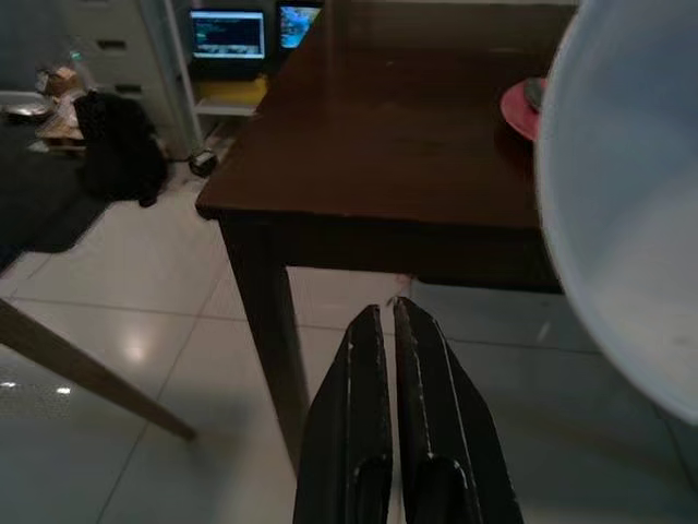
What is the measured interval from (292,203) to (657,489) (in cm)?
88.8

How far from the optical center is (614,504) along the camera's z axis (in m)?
0.793

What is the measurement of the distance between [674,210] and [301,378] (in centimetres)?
47.7

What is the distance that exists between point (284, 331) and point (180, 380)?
25.11 inches

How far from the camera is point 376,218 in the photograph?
35.1 centimetres

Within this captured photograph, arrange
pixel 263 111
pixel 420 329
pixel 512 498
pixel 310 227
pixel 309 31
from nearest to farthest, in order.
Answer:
1. pixel 512 498
2. pixel 420 329
3. pixel 310 227
4. pixel 263 111
5. pixel 309 31

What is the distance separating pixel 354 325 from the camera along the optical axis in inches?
3.68

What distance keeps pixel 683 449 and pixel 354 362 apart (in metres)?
1.074

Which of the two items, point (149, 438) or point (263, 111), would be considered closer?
point (263, 111)

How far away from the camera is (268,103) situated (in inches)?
20.20

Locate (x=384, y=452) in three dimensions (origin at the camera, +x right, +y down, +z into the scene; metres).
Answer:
(0.005, 0.029, 0.068)

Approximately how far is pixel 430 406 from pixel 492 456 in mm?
12

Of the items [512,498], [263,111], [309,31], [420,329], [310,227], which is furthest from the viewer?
[309,31]

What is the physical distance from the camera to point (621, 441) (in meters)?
0.872

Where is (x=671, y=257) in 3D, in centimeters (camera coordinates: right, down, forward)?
(9.1, -0.1, 12.7)

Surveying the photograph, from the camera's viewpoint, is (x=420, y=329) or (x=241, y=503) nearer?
(x=420, y=329)

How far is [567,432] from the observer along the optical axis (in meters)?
0.881

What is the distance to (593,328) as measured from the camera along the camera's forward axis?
0.101m

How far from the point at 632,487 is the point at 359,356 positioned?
979 millimetres

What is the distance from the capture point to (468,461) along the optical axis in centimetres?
6.6

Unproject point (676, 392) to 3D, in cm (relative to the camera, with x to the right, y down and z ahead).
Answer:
(7.3, 3.0, 10.0)

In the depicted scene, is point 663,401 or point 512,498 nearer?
point 512,498

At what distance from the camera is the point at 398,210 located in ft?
1.168
